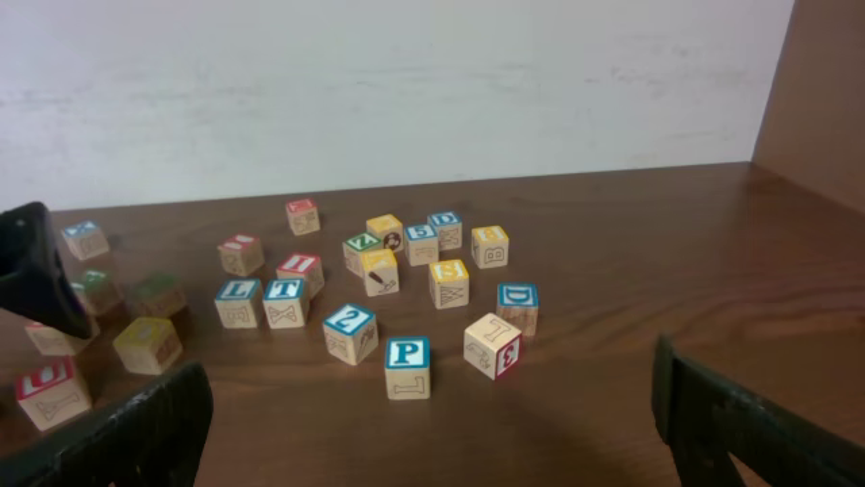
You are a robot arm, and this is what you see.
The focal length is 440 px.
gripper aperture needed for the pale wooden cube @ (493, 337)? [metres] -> 0.042 m
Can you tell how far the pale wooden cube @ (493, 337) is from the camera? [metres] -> 0.309 m
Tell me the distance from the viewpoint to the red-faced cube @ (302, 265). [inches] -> 15.6 in
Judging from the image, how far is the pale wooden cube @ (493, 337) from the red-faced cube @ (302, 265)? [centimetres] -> 18.8 cm
